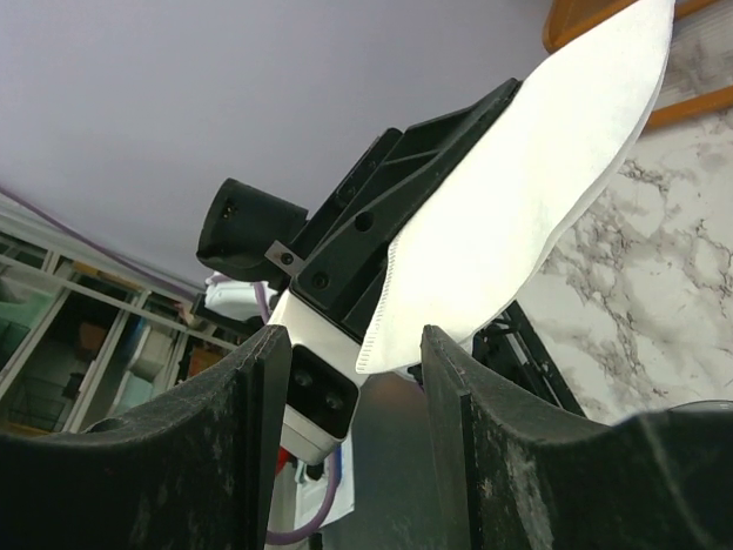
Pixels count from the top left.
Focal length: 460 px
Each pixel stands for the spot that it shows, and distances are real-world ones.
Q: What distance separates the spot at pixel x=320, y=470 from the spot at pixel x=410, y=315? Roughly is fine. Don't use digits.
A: seven hundred forty-seven millimetres
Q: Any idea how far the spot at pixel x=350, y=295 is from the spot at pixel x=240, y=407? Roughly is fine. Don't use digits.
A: one hundred nineteen millimetres
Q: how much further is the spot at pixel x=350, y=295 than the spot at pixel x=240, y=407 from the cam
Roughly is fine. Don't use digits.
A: one hundred sixteen millimetres
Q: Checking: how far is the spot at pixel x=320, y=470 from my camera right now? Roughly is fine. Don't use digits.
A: eight hundred thirty-eight millimetres
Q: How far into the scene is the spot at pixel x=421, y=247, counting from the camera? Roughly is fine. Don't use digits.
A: one hundred eighty-four millimetres
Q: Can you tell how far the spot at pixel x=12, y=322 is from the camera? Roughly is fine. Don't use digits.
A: two thousand one hundred thirty-five millimetres
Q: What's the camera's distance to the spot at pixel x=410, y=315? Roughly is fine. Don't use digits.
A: one hundred eighty-one millimetres
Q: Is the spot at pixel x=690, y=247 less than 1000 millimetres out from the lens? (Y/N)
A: Y
